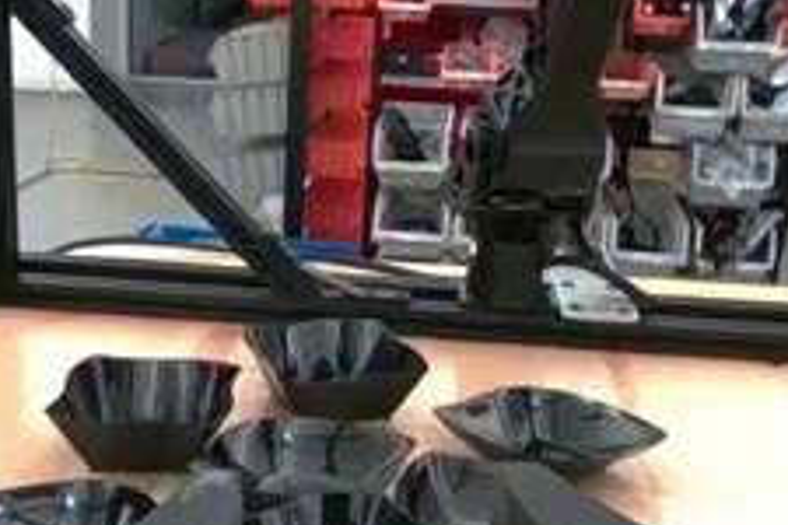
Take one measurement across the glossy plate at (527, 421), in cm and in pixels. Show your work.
Actual span ≈ 10.0 cm
Edge pixels: (447, 406), (635, 450)
Apparent span = sqrt((635 - 447)^2 + (450 - 406)^2) = 193 px
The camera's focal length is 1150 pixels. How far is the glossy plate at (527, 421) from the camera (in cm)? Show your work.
Distance from the camera = focal length * actual span / apparent span = 1150 * 10.0 / 193 = 59.6 cm
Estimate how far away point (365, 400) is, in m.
0.610
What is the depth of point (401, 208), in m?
2.916
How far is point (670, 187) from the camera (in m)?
2.433
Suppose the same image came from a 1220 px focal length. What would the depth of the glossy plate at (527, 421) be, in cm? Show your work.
Distance from the camera = focal length * actual span / apparent span = 1220 * 10.0 / 193 = 63.2 cm
